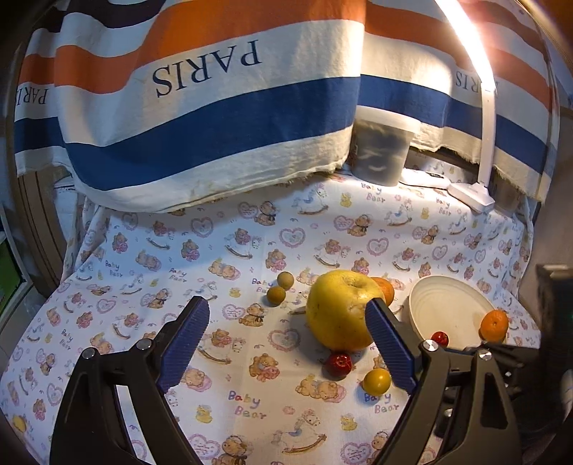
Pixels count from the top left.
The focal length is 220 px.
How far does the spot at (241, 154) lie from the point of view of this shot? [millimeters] 220 mm
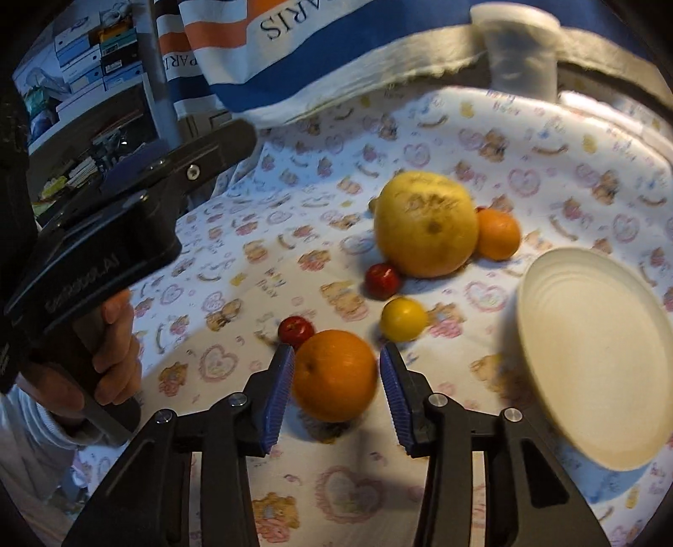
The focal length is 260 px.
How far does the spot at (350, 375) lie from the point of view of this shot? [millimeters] 112 mm
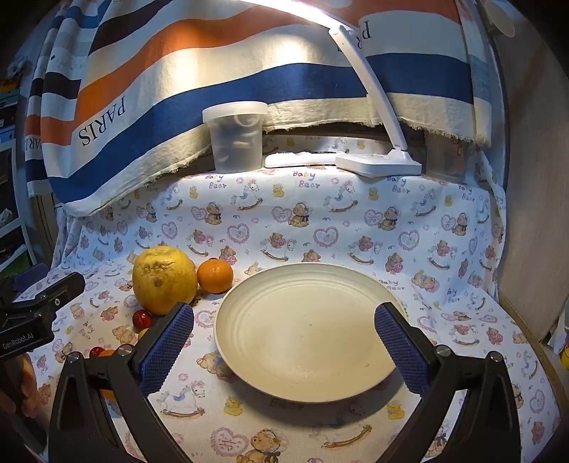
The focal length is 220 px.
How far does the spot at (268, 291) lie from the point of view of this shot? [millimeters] 269 mm
